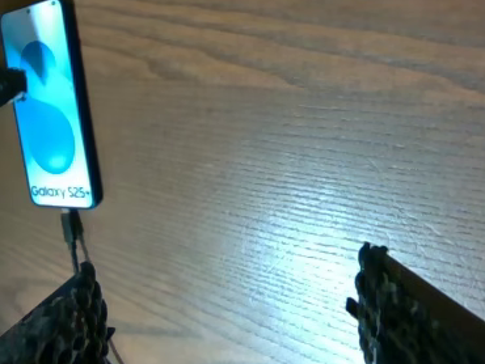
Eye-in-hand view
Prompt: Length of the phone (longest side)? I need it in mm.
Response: Roughly 154 millimetres at its longest.

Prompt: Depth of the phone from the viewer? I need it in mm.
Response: I'd estimate 312 millimetres.

